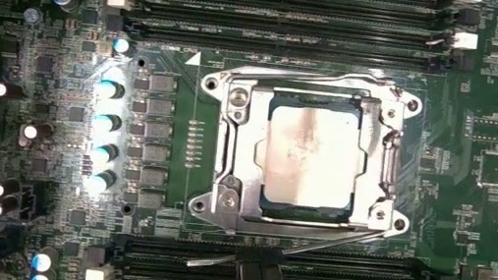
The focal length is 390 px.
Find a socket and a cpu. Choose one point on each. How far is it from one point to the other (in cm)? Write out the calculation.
Socket: at (226, 98), depth ≈ 17.5 cm
Cpu: at (306, 155), depth ≈ 17.3 cm
Gap across the image ≈ 4.4 cm
Depth gap = 17.5 - 17.3 = 0.2 cm
Total distance = sqrt(gap across the image^2 + depth gap^2) = sqrt(4.4^2 + 0.2^2) = 4.4 cm
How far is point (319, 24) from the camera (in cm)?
17.9
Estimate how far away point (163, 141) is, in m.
0.177
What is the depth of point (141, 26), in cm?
16.7
